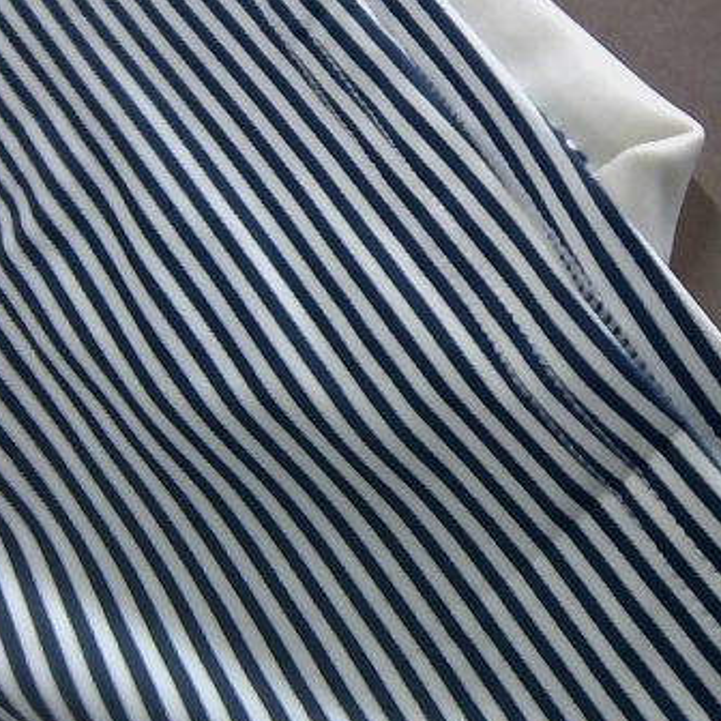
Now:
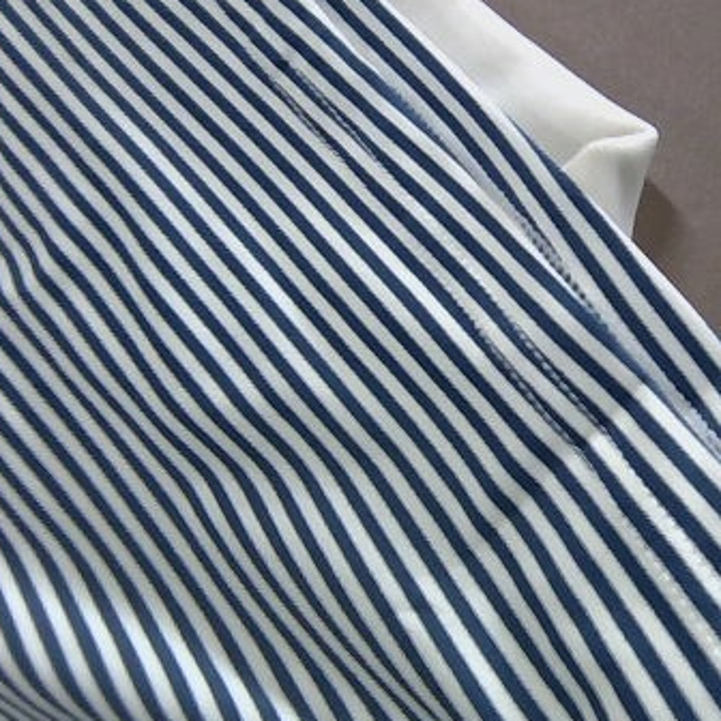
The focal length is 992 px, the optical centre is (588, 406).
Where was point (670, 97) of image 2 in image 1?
out of view
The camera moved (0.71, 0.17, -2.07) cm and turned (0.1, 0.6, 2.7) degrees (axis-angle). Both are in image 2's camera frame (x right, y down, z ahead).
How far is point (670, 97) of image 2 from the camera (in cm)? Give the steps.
In image 1: out of view, so can't triangulate
Depth by eye ~ 23.8 cm
